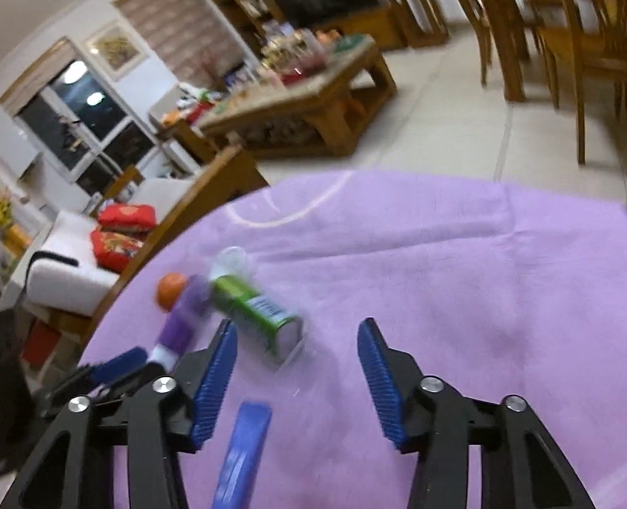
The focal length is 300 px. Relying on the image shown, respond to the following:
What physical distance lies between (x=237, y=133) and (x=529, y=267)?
2.475 meters

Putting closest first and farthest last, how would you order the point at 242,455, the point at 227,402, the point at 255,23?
the point at 242,455 < the point at 227,402 < the point at 255,23

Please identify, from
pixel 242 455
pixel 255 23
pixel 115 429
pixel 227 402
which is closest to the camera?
pixel 115 429

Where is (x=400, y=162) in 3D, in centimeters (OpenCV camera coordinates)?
(44.7, -47.2, 144.2)

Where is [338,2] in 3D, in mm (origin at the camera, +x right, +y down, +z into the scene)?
(314, -2644, 2316)

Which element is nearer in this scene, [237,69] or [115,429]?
[115,429]

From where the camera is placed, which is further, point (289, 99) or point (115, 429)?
point (289, 99)

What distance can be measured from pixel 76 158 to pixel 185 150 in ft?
4.321

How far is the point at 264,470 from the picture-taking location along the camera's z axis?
16.3cm

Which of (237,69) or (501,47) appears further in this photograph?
(237,69)

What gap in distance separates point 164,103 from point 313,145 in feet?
7.611

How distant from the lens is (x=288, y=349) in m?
0.207

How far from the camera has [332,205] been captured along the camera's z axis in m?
0.286

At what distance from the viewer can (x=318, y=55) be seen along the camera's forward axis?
59.88 inches

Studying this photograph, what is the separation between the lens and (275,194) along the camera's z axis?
34.9 centimetres

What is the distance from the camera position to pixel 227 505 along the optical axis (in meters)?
0.133

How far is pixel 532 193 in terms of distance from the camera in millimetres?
186

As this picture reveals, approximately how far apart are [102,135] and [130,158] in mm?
472

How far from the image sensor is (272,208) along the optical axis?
13.17 inches

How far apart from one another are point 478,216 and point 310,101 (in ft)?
4.751

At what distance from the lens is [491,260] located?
0.577ft

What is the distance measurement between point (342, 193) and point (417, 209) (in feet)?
0.269

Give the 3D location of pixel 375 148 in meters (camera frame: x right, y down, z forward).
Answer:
(0.357, -0.599, 1.611)
